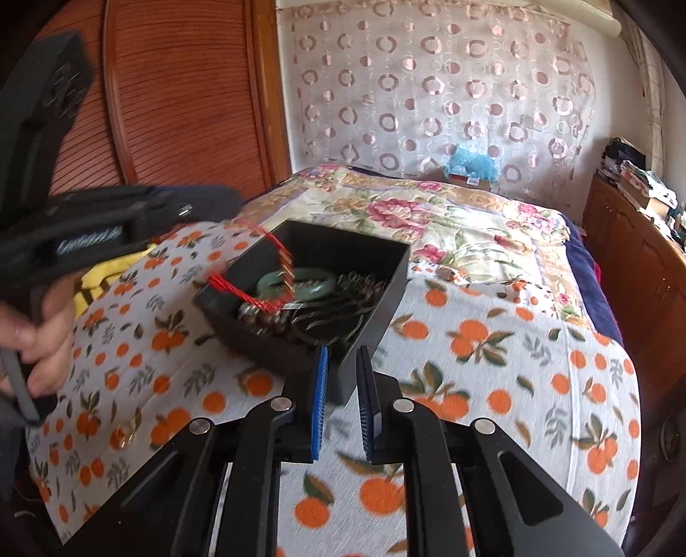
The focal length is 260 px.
> Looking at this photo, what's the depth of point <224, 353>?
(1) 4.7 inches
(2) 24.8 inches
(3) 14.2 inches
(4) 8.2 inches
4
> Point <130, 320> from point <516, 390>, distance?
(1) 15.7 inches
(2) 25.4 inches
(3) 41.0 inches
(4) 66.1 inches
1
> Need depth of point <214, 121> from the camera.
(1) 18.4 inches
(2) 32.6 inches
2
> I need the actual distance from point <290, 243> to point <309, 485>, not the on-screen one.
(1) 4.3 inches
(2) 8.5 inches
2
> Which one is less deep in the scene, point <516, 390> or point <478, 356>?
(1) point <478, 356>
(2) point <516, 390>
2
